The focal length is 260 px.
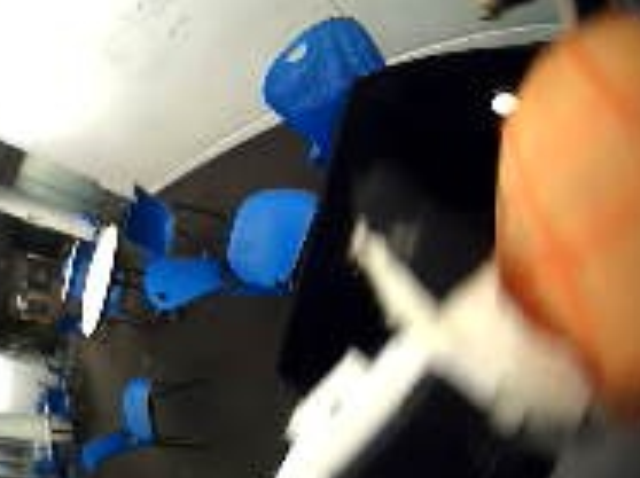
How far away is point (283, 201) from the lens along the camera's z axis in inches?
44.56

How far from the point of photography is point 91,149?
237.3 centimetres

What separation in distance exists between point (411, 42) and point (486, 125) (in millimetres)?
1727

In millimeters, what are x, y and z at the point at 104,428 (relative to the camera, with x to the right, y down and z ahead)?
(-2794, 2563, 2116)

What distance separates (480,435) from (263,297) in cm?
164.4

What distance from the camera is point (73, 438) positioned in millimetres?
2452

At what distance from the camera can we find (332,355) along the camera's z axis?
226 millimetres

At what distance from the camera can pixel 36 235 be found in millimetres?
3456

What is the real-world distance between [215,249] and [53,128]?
104.30 inches

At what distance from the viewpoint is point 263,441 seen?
48.70 inches

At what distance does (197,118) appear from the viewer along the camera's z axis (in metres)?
2.191

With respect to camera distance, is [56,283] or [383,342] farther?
[56,283]

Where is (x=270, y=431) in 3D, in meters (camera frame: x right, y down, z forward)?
(-0.251, 1.130, 1.251)

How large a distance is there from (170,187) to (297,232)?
10.190 ft

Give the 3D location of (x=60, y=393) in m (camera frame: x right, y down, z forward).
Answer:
(-4.262, 2.593, 2.427)

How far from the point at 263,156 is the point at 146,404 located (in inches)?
85.05

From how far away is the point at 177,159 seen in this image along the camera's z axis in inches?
108.37

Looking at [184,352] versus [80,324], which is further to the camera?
[80,324]

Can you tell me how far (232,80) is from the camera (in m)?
1.829

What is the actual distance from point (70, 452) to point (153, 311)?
406.7 centimetres

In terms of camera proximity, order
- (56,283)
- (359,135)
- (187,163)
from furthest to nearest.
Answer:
(56,283), (187,163), (359,135)

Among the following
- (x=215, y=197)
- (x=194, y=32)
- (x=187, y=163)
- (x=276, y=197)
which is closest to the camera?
(x=276, y=197)

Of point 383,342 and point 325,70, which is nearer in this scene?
point 383,342
